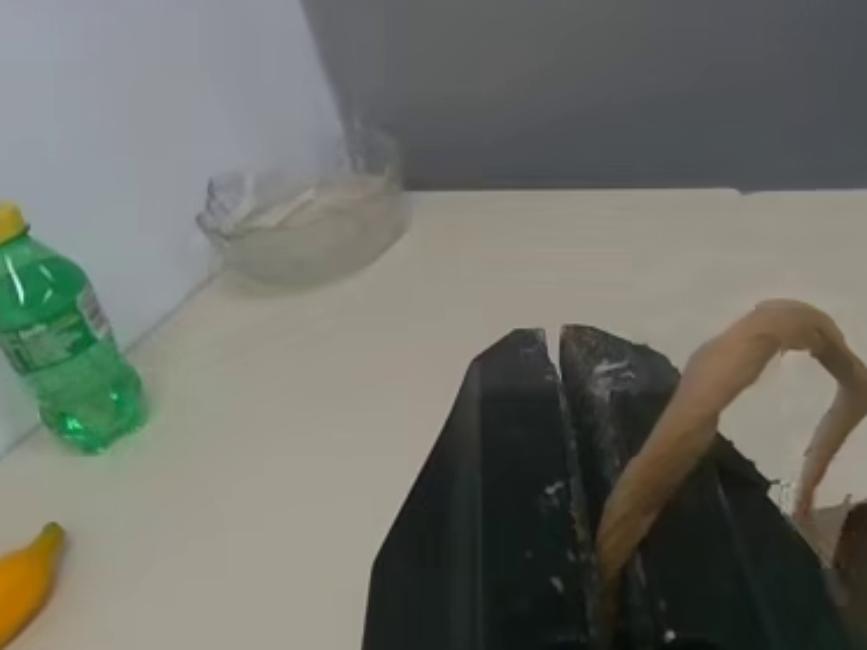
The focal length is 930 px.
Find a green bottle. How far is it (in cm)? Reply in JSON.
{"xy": [45, 318], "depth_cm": 54.2}
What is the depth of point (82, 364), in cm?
56.4
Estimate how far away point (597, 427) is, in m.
0.072
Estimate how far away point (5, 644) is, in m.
0.449
